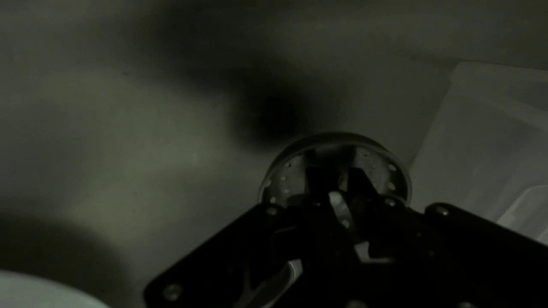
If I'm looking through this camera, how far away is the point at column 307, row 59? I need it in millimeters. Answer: 176 mm, roughly.
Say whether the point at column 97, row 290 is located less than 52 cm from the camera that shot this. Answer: yes
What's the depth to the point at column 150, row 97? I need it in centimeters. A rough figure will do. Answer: Depth: 16 cm.
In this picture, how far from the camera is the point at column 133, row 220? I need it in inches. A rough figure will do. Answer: Roughly 8 in from the viewpoint.
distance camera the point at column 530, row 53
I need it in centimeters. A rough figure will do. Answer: Depth: 23 cm.
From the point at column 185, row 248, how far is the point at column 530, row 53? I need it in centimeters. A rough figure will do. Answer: I'd say 29 cm.
